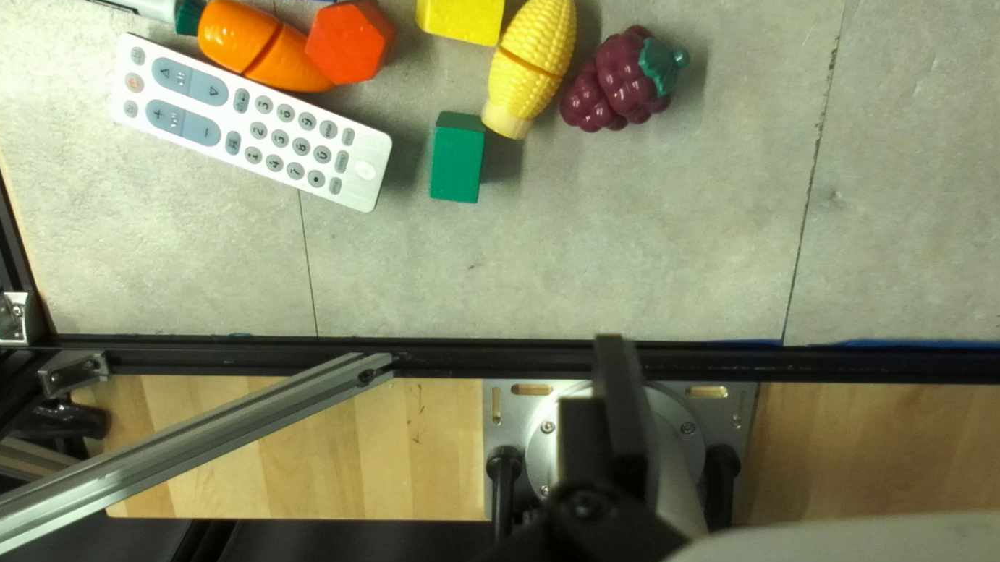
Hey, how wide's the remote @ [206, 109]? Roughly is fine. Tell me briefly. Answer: That'd be about 0.05 metres.
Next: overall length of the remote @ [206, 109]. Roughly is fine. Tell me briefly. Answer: Roughly 0.15 metres.
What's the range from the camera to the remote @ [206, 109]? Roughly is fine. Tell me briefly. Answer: Somewhere near 0.42 metres.
